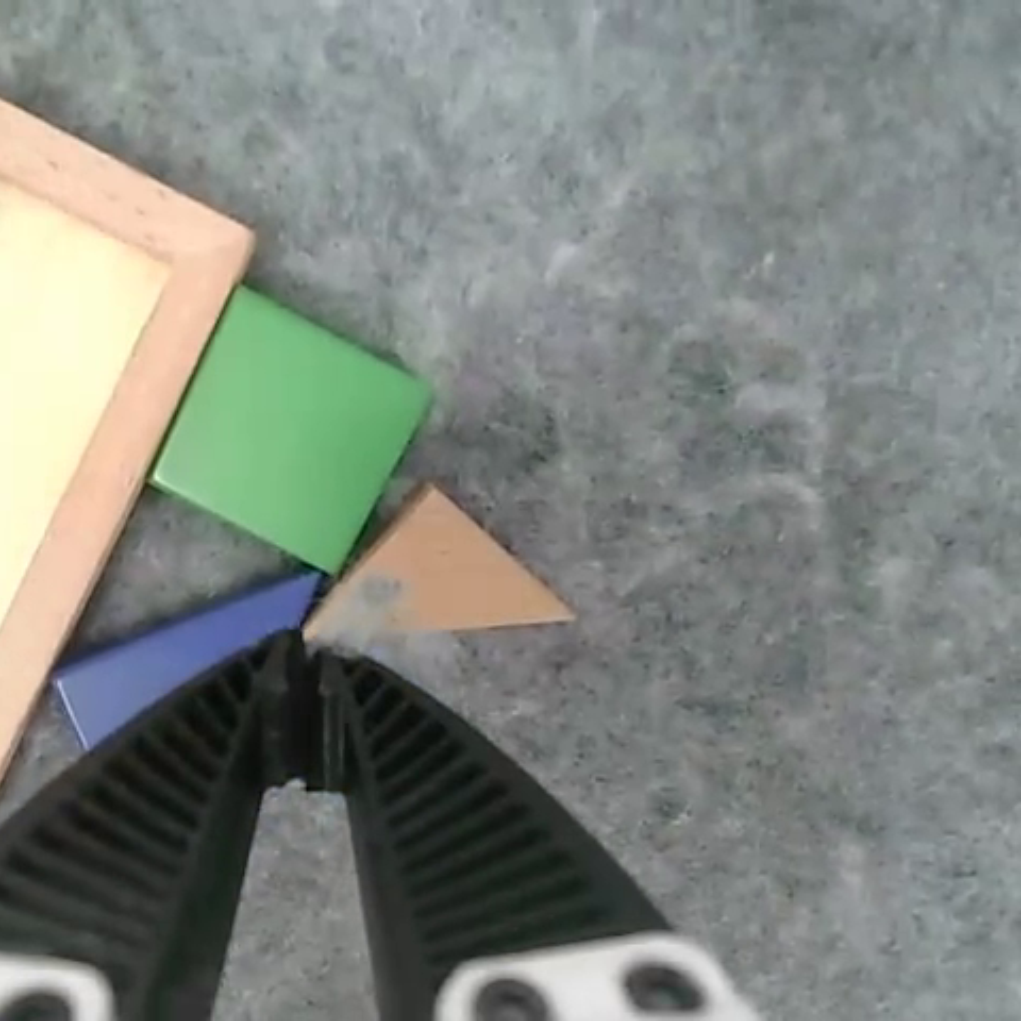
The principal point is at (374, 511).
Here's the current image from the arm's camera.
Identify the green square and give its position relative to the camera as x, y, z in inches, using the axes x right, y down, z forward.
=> (-0.5, -0.5, 6.4)
